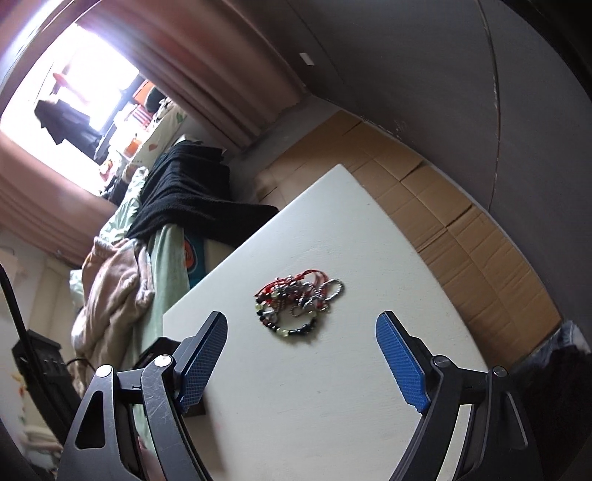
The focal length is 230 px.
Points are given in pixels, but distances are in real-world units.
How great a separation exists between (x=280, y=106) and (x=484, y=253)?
1.465 m

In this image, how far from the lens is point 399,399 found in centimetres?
14.1

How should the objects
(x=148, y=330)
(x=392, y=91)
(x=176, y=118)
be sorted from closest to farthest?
(x=148, y=330) → (x=392, y=91) → (x=176, y=118)

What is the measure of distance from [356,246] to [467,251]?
50.0 cm

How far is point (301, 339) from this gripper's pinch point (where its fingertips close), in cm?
10.2

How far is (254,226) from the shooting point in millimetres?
923

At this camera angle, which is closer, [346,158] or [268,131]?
[346,158]

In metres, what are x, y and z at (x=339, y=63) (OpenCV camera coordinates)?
(0.158, -0.759, 0.665)

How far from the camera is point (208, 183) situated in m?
0.997

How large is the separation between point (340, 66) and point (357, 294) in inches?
36.27

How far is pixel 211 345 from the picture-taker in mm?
92

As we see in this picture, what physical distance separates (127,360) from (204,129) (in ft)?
4.651

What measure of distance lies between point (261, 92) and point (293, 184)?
776mm

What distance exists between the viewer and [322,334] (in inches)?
8.18

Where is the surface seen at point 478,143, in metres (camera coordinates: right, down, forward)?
(0.419, -0.259, 0.360)

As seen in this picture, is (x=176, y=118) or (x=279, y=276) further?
(x=176, y=118)

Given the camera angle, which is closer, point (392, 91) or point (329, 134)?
point (392, 91)

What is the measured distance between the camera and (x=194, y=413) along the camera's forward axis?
23.9 cm

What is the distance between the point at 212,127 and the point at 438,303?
154.5 cm

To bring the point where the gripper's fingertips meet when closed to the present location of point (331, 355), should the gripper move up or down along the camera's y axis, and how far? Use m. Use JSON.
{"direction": "down", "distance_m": 0.057}

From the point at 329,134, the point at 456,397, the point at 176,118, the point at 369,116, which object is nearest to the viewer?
the point at 456,397

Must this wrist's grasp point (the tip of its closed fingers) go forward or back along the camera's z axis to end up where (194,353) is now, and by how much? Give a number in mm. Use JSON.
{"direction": "back", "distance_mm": 50}

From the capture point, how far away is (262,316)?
248 millimetres

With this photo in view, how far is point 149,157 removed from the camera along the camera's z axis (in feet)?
4.283

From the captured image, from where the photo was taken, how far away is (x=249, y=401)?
8.61 inches

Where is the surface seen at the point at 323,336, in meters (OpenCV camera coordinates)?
(0.023, 0.079, 0.206)

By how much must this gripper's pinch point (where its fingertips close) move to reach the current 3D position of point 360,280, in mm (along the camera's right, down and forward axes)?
(56, -12, 76)
